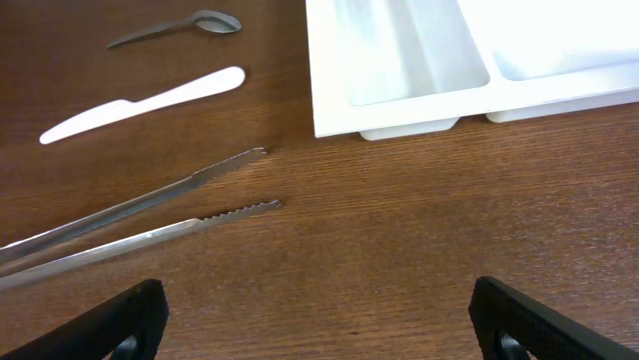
The alignment correction needed for the spoon at (218, 23) in the tool frame is 9 centimeters left and 7 centimeters up.
The alignment correction needed for the white plastic knife at (221, 81) in the tool frame is 8 centimeters left and 3 centimeters up.
The approach depth from the fingertips to the white plastic knife at (221, 81) is about 19 centimeters.
The axial distance from the jaws to the thin metal utensil at (192, 225) is 10 centimeters.
To grasp the thin metal utensil at (192, 225), the jaws have to slide left.
